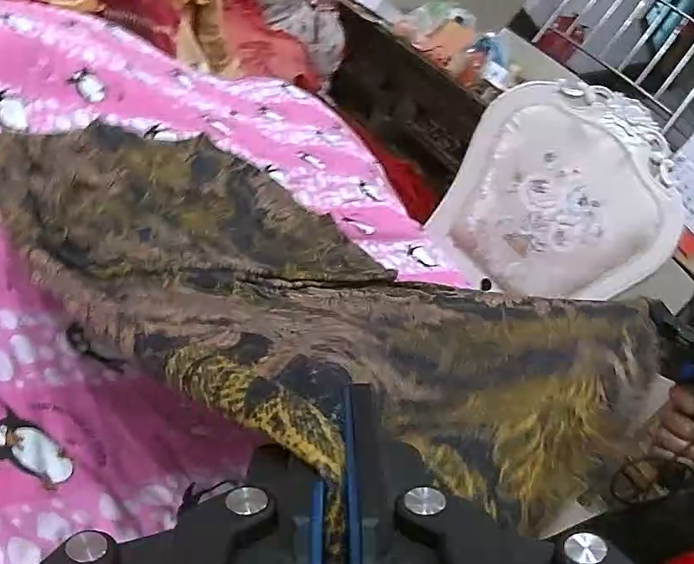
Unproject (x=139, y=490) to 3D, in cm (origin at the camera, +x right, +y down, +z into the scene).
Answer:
(-11.8, 12.1, 26.2)

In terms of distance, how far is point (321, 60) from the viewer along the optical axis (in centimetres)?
148.8

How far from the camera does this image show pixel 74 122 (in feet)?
1.553

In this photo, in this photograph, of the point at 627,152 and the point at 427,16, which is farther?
the point at 427,16

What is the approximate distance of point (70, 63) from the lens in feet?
1.602

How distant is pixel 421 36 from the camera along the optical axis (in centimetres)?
175.6

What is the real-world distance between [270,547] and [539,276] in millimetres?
1022

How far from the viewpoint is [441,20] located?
1.889 m

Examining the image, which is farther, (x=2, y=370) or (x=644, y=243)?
(x=644, y=243)

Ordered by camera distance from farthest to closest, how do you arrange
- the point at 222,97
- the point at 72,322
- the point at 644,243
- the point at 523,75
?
the point at 523,75 > the point at 644,243 > the point at 222,97 > the point at 72,322

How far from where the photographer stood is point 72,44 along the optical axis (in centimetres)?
50.4

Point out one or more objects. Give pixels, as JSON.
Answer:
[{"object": "brown patterned garment", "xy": [204, 240]}]

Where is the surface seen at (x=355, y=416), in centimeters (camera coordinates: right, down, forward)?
(0.2, 2.7, 10.1)

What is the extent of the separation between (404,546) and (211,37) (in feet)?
4.060

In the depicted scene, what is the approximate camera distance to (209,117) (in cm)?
65.1

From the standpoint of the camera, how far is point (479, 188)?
106.3 cm

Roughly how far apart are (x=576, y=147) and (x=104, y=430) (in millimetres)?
1007

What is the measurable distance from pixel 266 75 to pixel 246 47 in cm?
9.4
